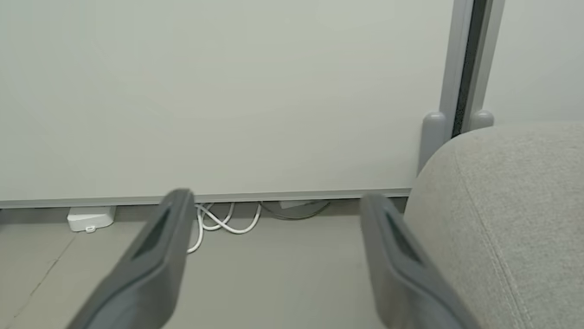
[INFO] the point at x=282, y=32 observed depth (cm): 68.2
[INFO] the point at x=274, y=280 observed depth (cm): 75.4
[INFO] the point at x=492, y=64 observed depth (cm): 69.9
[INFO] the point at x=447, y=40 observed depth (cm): 68.1
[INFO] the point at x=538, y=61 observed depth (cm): 68.9
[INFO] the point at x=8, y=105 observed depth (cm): 76.5
